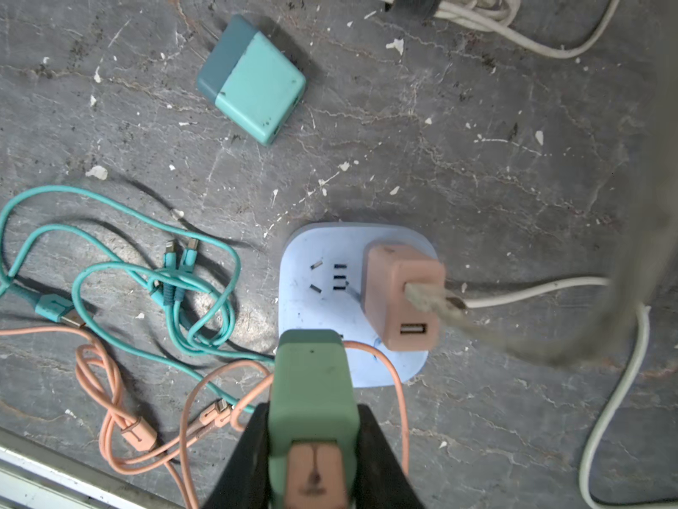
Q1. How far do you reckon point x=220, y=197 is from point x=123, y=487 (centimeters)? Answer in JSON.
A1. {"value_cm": 23.1}

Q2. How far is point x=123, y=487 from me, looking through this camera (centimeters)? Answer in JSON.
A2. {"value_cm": 21.3}

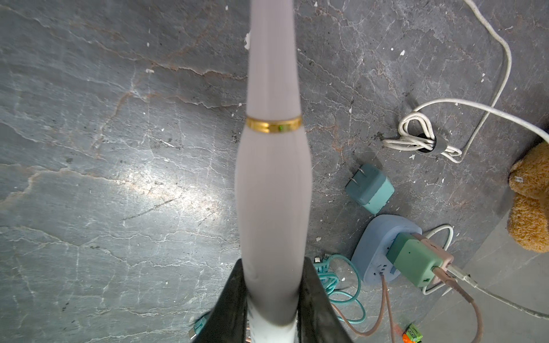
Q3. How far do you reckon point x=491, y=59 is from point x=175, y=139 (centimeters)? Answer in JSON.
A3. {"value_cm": 40.6}

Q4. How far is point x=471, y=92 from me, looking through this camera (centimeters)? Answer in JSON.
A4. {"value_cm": 26.8}

